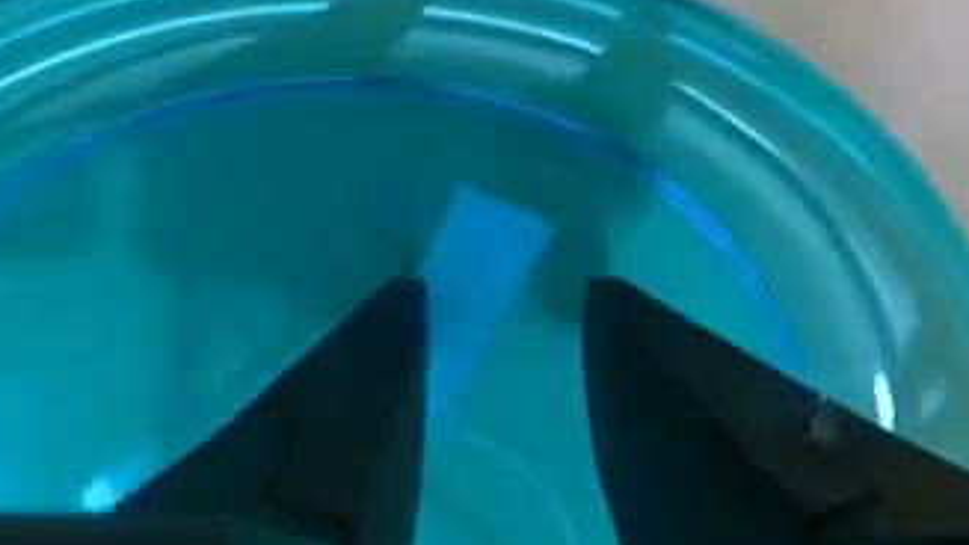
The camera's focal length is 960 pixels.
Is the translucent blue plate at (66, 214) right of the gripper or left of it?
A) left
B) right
A
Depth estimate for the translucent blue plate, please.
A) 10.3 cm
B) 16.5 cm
A
